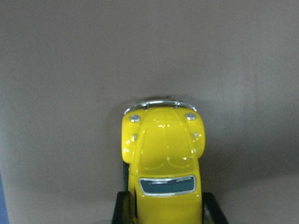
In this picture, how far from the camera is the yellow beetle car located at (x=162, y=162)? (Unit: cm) roughly 14.5cm
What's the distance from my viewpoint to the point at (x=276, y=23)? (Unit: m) roughly 0.167m
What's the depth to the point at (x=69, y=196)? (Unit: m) roughly 0.174m
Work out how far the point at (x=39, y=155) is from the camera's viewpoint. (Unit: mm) roughly 169mm
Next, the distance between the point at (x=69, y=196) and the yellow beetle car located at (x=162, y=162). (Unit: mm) roughly 71mm
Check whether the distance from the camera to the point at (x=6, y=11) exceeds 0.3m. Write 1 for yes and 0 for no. 0
